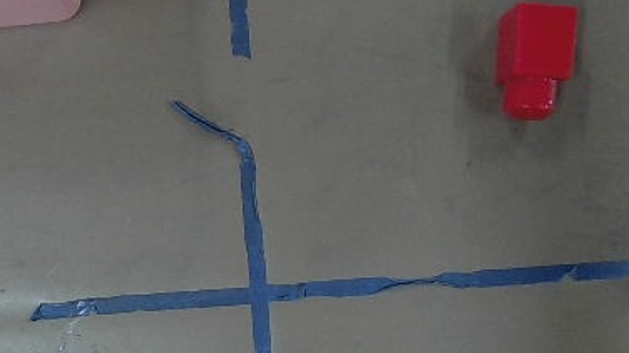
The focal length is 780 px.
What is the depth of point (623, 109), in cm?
43.8
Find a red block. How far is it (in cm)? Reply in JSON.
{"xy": [536, 51], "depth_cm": 40.5}
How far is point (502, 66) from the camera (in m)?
0.422
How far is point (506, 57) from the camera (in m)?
0.418
